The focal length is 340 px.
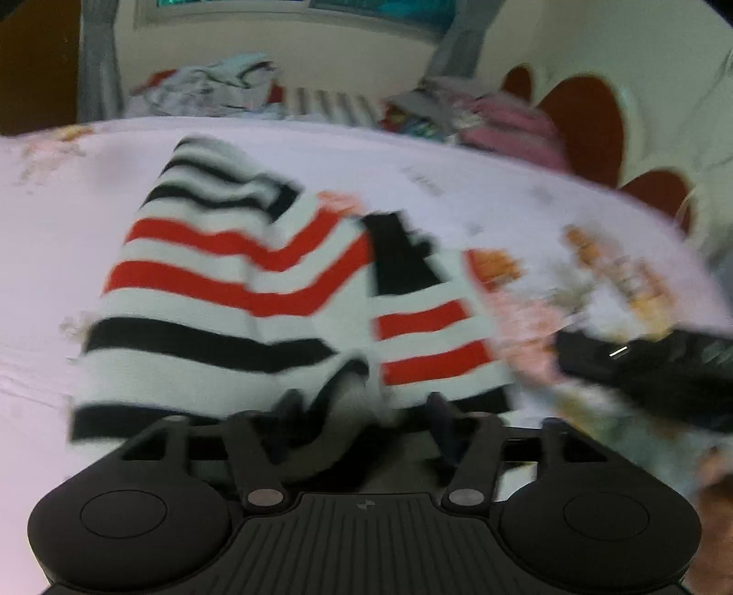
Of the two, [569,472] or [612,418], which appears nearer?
[569,472]

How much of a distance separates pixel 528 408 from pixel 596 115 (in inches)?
55.58

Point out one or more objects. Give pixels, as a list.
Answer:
- bed (55,220)

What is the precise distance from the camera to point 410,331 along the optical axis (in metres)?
0.228

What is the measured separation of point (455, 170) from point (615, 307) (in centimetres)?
28.3

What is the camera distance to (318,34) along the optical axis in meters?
1.248

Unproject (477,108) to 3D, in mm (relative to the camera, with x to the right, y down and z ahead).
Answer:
(345, -657, 899)

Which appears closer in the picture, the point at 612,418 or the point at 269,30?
the point at 612,418

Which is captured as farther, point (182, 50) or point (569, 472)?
point (182, 50)

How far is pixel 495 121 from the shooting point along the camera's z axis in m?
0.884

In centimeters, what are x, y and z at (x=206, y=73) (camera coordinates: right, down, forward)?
(-59.0, -89.2, 91.7)

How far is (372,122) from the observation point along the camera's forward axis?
126.7 centimetres

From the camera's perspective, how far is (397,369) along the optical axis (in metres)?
0.209

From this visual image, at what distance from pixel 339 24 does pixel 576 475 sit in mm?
1897

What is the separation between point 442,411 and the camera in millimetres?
121

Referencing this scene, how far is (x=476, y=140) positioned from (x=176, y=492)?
3.394 ft

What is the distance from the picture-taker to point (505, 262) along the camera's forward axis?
336mm
